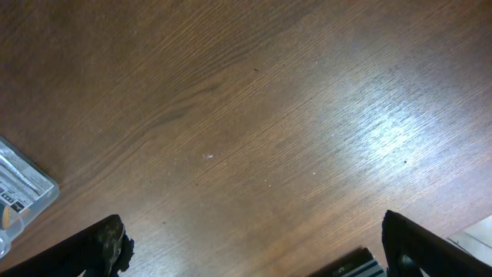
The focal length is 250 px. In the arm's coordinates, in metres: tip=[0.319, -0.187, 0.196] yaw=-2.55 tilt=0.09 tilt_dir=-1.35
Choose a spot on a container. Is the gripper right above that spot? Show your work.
Container: at (29, 191)
Where the gripper would land: (238, 108)
Offset right in the picture ≈ -0.236 m
Offset up in the picture ≈ -0.087 m
Picture right, in the arm's axes = (cos(yaw), sin(yaw)) = (cos(-2.55), sin(-2.55)) = (-0.830, -0.558)
Picture up, in the arm's axes = (-sin(yaw), cos(yaw)) = (0.558, -0.830)
Move = offset right × picture right + offset up × picture up = -0.236 × (-0.830, -0.558) + (-0.087) × (0.558, -0.830) = (0.147, 0.204) m
New position = tip + move = (0.319, -0.187) + (0.147, 0.204) = (0.466, 0.017) m
Distance to move = √(0.147² + 0.204²) = 0.251 m
Lined up (within 0.02 m)? 0.251 ≥ 0.02, so no
